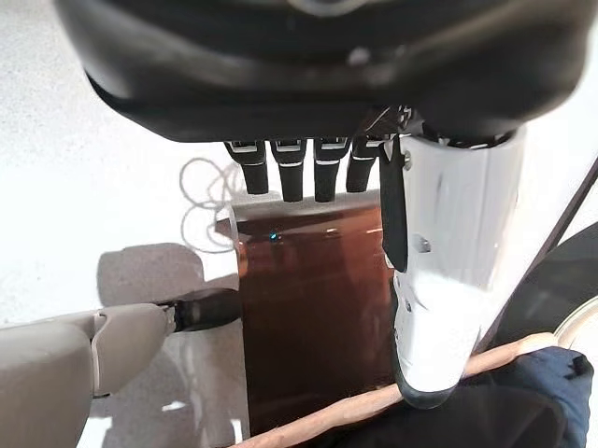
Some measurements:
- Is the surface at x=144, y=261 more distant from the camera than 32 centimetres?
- Yes
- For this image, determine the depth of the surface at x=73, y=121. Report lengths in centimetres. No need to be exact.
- Somewhere near 48 centimetres.
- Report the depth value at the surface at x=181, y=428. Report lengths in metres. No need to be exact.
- The surface at x=181, y=428 sits about 0.48 metres away.
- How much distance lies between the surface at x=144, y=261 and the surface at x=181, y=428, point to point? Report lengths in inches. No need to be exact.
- My estimate is 11 inches.
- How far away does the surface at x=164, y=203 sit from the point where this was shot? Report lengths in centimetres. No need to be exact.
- About 50 centimetres from the camera.
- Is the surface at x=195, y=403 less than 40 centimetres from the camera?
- No
